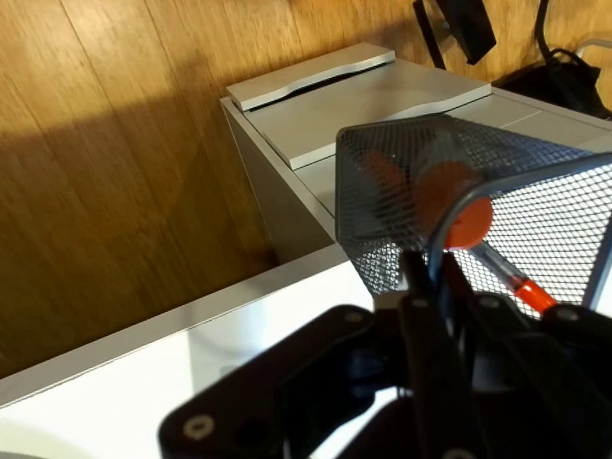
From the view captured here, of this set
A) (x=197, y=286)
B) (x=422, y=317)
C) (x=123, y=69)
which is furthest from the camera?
(x=197, y=286)

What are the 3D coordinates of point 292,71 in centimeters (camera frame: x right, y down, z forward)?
(-2.7, -33.3, 99.2)

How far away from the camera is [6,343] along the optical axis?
1093 millimetres

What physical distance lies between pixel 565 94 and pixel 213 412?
1397mm

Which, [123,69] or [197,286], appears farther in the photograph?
[197,286]

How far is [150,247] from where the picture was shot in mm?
1096

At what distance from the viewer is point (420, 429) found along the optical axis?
74mm

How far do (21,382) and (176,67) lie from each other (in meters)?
0.716

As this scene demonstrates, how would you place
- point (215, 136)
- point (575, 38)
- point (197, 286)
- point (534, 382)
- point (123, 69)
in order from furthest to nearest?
point (575, 38) → point (197, 286) → point (215, 136) → point (123, 69) → point (534, 382)

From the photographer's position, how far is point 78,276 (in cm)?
107.5

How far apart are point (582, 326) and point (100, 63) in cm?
97.5

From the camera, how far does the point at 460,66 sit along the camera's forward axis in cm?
119.8

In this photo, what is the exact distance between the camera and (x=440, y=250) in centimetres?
15.3

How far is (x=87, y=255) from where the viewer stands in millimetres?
1060

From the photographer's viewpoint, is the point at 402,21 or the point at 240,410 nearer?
the point at 240,410

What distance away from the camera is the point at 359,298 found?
1.387 ft

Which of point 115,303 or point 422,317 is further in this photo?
point 115,303

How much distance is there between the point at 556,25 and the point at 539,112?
2.858 feet

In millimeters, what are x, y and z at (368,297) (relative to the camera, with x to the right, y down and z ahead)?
(57, 62, 425)

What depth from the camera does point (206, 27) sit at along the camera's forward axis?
937 mm

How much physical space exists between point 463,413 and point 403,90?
0.784m

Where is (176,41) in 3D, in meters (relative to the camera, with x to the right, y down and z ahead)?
(-0.248, -0.365, 0.930)

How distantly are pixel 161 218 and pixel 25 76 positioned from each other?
0.362 metres
